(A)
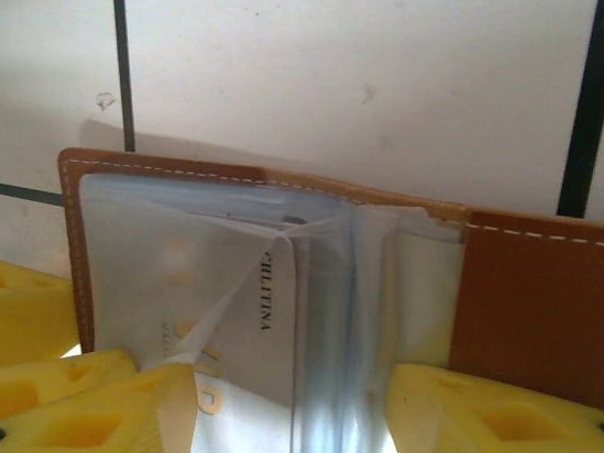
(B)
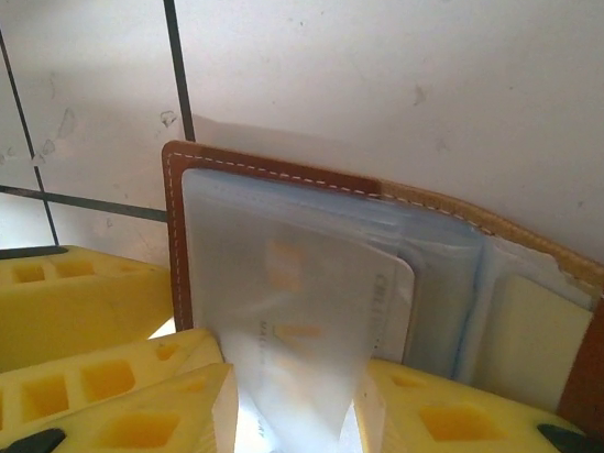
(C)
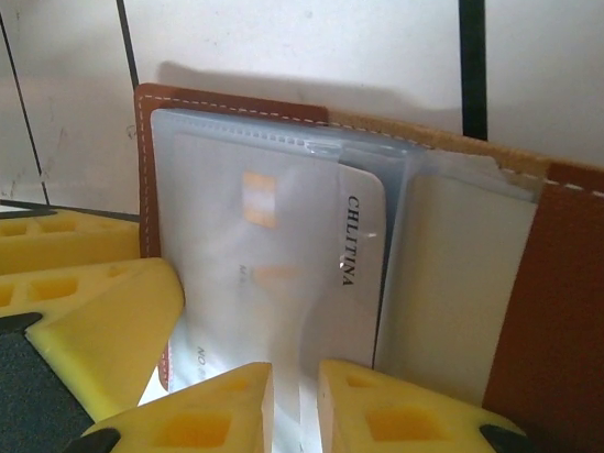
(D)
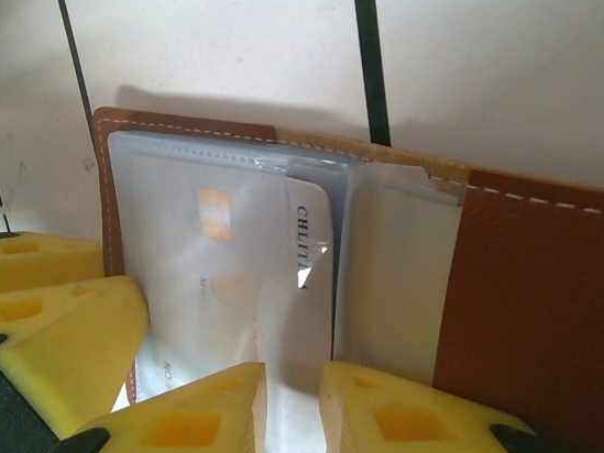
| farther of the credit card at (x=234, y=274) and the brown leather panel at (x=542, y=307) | the credit card |
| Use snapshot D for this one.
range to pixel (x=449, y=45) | 68 mm |
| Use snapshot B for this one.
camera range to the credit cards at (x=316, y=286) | 91 mm |
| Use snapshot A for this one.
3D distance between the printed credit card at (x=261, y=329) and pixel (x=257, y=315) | 3 mm |
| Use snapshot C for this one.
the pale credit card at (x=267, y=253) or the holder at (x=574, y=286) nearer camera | the holder |
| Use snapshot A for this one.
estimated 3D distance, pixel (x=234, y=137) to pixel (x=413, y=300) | 51 mm |
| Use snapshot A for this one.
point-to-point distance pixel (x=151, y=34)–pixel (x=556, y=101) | 86 mm |
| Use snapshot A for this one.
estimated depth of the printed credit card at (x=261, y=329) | 89 mm |
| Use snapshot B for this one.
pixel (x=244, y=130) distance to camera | 105 mm |
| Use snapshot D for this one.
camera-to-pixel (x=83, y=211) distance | 154 mm |
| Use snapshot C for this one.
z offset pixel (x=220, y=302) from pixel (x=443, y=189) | 41 mm |
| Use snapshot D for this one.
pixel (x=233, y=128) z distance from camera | 97 mm |
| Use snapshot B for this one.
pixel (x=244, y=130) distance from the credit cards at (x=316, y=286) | 42 mm |
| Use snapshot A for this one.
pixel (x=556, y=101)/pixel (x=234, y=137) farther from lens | pixel (x=234, y=137) |
